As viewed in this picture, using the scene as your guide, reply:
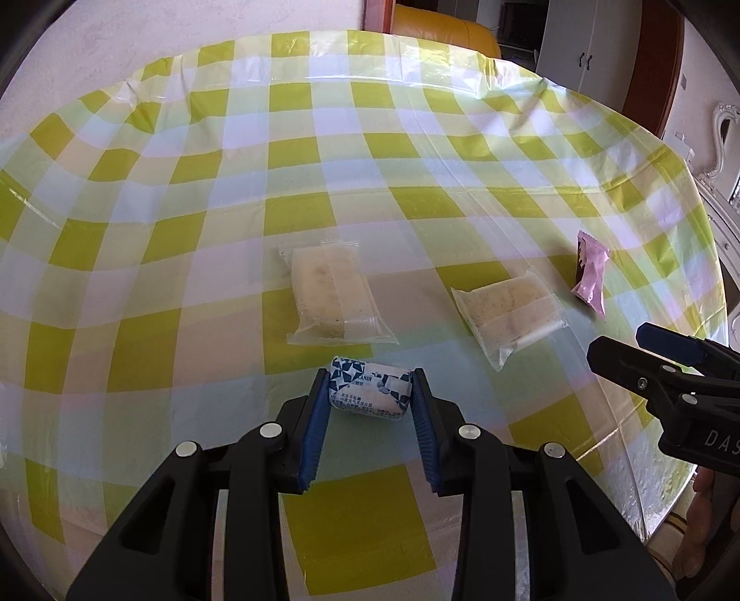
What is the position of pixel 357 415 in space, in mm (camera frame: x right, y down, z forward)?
(-6, 50, 126)

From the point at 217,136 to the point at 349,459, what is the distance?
0.356 m

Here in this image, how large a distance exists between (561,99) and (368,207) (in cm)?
48.6

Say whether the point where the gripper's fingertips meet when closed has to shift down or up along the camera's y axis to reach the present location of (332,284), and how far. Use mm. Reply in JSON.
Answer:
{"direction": "up", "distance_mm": 47}

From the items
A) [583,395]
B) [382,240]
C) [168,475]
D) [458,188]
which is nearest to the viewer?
[168,475]

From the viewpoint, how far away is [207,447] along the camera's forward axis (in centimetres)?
10.8

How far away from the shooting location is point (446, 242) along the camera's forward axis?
0.208m

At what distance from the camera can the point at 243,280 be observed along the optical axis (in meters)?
0.171

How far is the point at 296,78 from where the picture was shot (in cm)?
28.8

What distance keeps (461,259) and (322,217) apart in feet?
0.366

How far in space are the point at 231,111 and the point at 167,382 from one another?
32.8cm

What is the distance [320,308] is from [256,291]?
0.185 feet

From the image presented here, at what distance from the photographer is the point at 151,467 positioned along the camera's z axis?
0.309ft

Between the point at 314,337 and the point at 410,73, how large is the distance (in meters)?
0.427

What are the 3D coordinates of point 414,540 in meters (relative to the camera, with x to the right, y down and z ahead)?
(0.019, 0.100, 0.091)

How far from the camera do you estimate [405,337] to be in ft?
0.506

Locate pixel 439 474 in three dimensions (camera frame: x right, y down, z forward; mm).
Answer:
(18, 43, 64)

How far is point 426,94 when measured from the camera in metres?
0.337

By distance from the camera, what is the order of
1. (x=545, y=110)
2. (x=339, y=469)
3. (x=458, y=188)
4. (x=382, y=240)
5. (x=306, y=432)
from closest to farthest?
1. (x=306, y=432)
2. (x=339, y=469)
3. (x=382, y=240)
4. (x=458, y=188)
5. (x=545, y=110)

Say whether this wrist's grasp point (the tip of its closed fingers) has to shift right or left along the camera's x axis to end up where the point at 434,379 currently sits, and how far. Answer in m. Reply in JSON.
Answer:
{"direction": "right", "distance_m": 0.033}

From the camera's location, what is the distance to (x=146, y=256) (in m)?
0.179

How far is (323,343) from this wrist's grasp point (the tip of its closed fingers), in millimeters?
29

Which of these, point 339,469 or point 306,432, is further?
point 339,469

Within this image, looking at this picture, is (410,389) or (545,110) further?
(545,110)

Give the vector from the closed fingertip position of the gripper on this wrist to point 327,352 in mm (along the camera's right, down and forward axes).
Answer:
(-22, -12, 14)

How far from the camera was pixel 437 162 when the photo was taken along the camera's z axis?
288 mm

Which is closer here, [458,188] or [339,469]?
[339,469]
